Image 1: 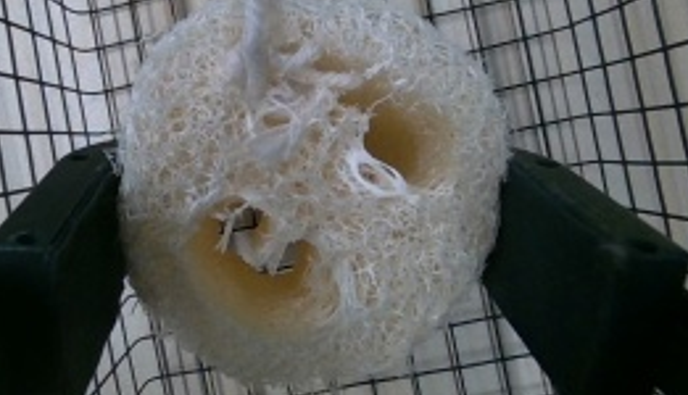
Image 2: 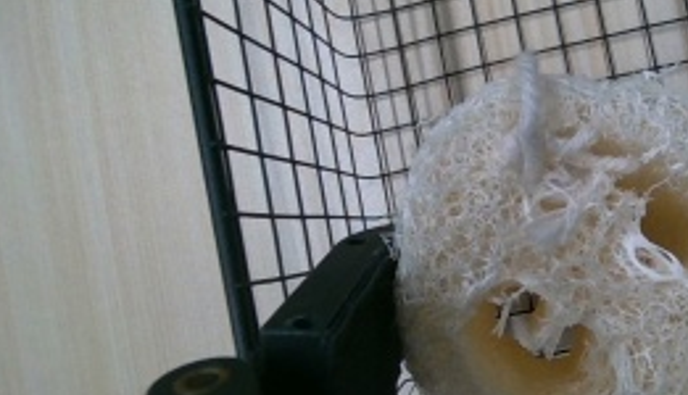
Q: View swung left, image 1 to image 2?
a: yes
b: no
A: a: yes
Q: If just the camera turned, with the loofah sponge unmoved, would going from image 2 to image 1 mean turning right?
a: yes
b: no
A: a: yes
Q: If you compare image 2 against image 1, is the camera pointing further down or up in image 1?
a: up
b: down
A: b: down
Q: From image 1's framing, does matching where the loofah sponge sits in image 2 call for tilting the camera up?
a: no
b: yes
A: b: yes
